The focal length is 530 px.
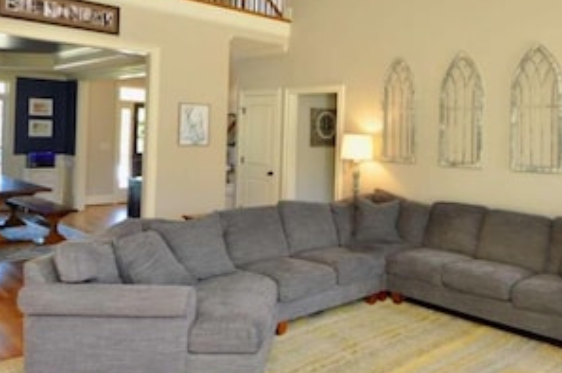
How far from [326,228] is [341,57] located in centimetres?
233

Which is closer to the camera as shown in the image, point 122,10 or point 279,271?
point 279,271

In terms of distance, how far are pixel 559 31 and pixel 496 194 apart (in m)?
1.56

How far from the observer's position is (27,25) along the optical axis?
5.15 meters

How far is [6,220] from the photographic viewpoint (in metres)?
8.43

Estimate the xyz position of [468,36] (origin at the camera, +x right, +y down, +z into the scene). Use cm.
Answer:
(182, -145, 483)

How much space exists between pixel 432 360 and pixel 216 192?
3782 mm

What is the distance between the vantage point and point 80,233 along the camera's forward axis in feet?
27.0

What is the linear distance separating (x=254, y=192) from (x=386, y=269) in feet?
11.2

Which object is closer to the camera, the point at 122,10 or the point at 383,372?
the point at 383,372

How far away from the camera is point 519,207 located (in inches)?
179

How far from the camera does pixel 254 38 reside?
6.72 meters

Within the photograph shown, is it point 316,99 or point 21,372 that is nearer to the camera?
point 21,372

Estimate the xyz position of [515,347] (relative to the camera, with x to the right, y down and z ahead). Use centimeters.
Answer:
(165, 112, 362)

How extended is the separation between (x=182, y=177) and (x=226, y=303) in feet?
10.9

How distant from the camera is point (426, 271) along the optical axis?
4.29m

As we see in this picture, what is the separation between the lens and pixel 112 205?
35.6 feet

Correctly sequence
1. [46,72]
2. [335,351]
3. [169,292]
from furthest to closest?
[46,72], [335,351], [169,292]

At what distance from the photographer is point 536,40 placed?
4.29 m

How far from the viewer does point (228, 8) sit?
6.31 m

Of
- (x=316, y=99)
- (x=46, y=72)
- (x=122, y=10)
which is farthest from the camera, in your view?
(x=46, y=72)

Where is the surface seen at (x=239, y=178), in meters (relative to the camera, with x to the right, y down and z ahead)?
(-0.55, -0.14, 8.00)

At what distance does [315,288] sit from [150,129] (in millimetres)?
2900
